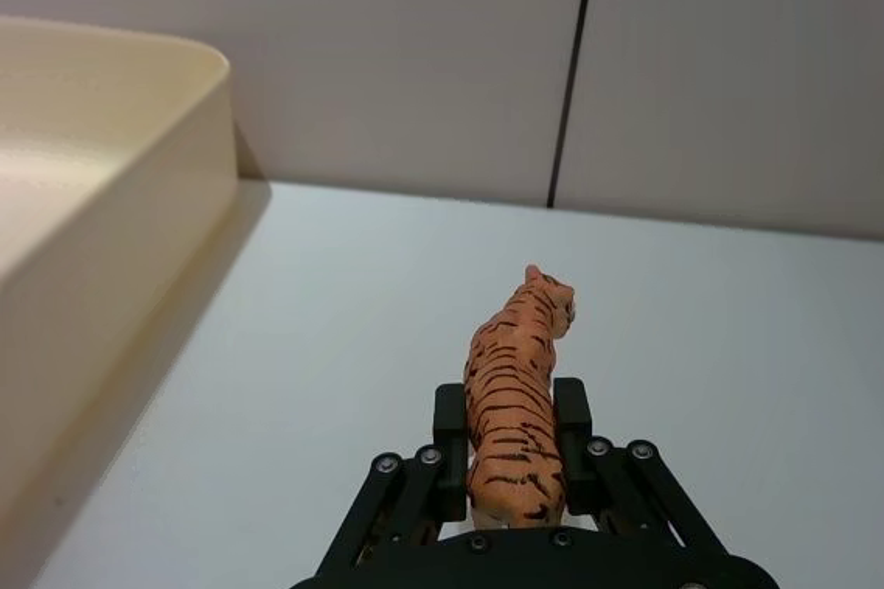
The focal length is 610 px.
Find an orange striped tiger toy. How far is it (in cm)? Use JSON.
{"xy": [522, 397], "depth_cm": 15.8}
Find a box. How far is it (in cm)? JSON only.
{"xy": [139, 212], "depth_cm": 23.2}
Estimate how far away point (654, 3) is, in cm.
31.2
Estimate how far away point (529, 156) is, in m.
0.371
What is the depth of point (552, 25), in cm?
32.1
